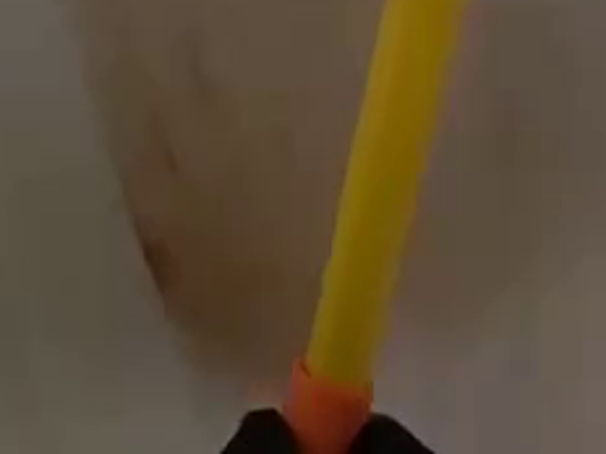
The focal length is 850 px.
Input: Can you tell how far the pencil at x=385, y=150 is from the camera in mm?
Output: 84 mm
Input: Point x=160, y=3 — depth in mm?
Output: 99 mm
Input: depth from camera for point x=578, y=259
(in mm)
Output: 115 mm
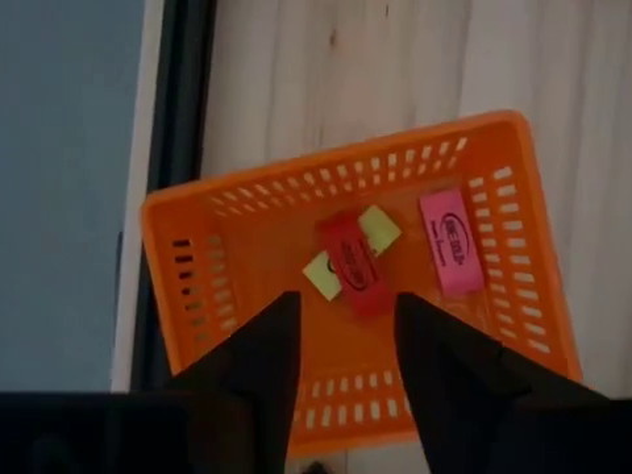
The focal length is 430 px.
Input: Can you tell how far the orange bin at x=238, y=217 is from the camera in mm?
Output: 214 mm
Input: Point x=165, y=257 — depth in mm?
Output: 172 mm
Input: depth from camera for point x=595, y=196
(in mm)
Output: 198 mm
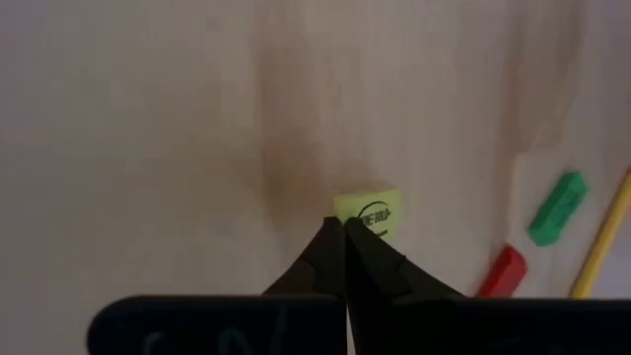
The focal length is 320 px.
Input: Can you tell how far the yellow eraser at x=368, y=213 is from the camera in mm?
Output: 138 mm
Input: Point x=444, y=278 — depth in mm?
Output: 171 mm
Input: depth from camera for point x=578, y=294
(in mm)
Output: 225 mm
